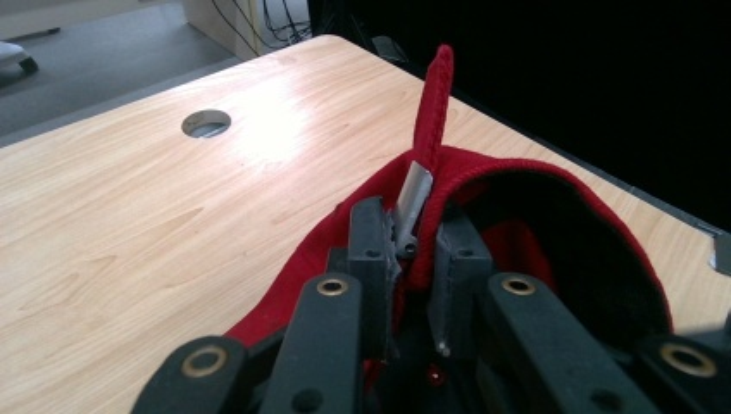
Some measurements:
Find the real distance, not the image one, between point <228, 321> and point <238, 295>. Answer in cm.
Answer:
2.0
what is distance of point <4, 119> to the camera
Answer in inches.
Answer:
47.8
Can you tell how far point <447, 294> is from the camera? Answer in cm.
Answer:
8.1
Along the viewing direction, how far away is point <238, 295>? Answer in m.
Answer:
0.265
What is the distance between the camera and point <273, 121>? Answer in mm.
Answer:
399
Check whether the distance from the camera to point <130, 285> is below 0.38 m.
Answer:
Yes
